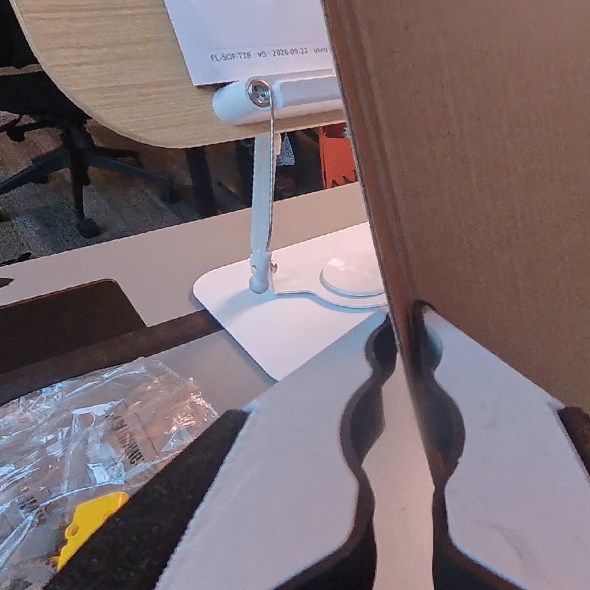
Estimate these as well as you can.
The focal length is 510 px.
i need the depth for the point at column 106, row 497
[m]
Maybe 0.241 m.
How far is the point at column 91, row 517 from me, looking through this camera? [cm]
The camera is 23.6 cm from the point at column 91, row 517.
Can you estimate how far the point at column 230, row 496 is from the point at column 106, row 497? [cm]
Roughly 18.7 cm in a straight line.
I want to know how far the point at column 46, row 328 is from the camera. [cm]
Close to 41.0 cm.
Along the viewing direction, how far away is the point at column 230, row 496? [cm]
Estimated at 7.9 cm.
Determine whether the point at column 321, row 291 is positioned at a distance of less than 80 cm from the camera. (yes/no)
yes
